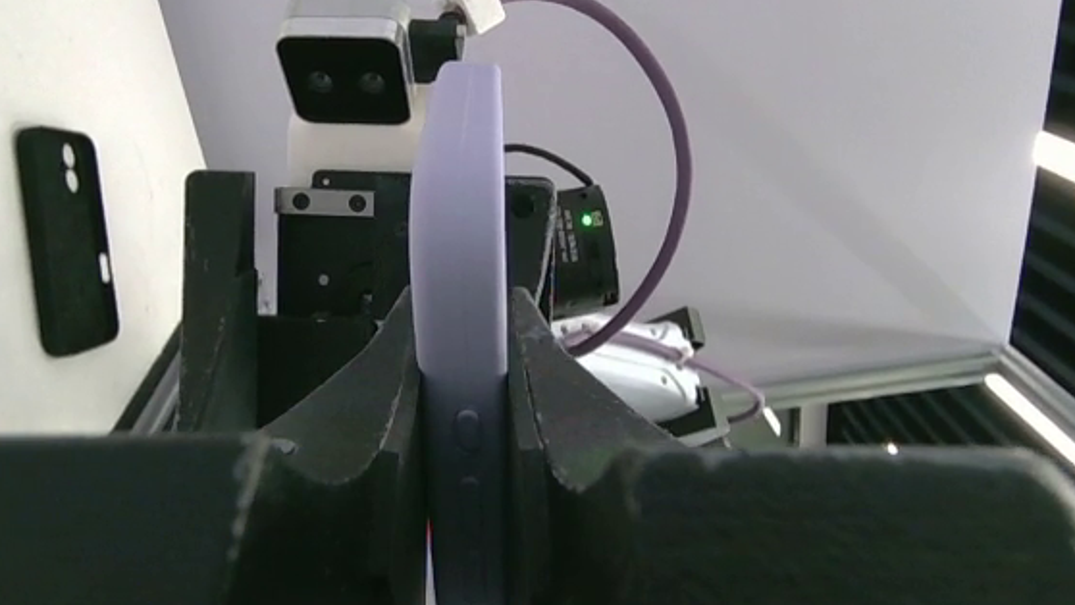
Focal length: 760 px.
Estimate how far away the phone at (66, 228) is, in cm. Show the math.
Physical size: about 14.6 cm
Opposite edges: (53, 130), (82, 350)
Size in the image = sqrt((82 - 53)^2 + (350 - 130)^2) = 222 px
Distance from the camera = focal length * physical size / size in the image = 760 * 14.6 / 222 = 50.0 cm
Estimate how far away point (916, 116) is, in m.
0.812
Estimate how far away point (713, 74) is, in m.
0.796
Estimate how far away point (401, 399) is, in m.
0.089
